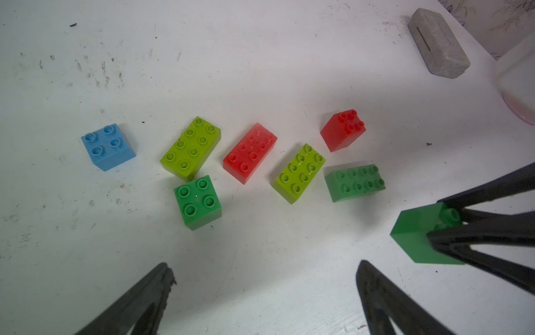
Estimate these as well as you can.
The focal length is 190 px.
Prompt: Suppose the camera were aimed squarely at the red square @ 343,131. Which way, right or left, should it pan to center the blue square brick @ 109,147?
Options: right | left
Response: left

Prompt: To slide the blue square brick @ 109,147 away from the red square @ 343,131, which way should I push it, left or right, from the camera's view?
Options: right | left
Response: left

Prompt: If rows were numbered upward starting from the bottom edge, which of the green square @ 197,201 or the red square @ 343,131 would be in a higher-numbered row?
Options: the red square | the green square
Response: the red square

